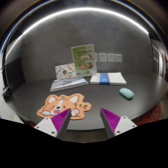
- is the taller card near 84,59 over 10 centimeters wide
- Yes.
- What's the distance from my viewpoint to the dark table near 112,101?
- 31.1 centimeters.
- What's the z-distance of the booklet near 109,78 from the camera?
- 53.8 centimeters.
- Give me the range from the camera to the taller card near 84,59.
- 59.4 centimeters.
